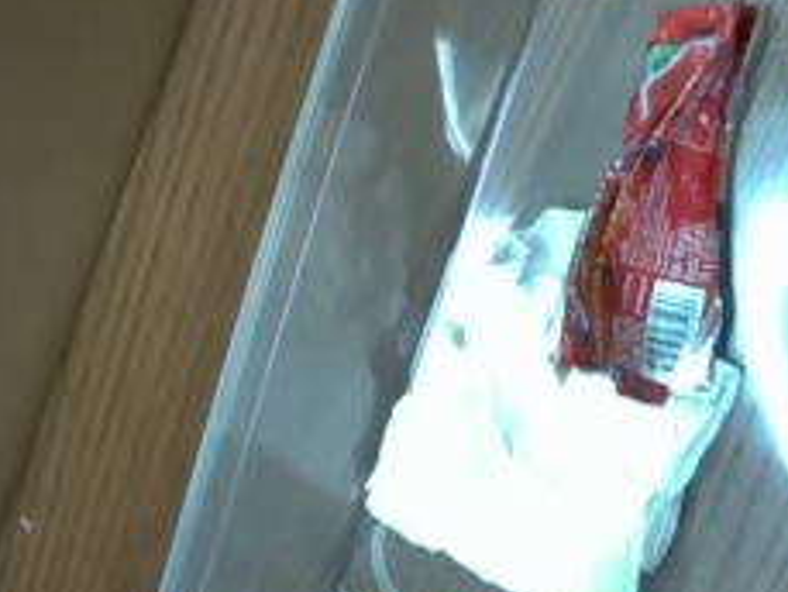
Teleop here, how wide is the red wrapper so I can set the jaws, in cm? Roughly is fine. Write numbers in words.
Answer: four centimetres
Actual length of the red wrapper, please. Give it in cm. Roughly is fine. Write numbers in words.
Answer: thirteen centimetres
What is the direct line distance between the red wrapper at (641, 325) and the white napkin at (535, 469), in cm? Roughly is fine. Write numbers in words.
Answer: seven centimetres
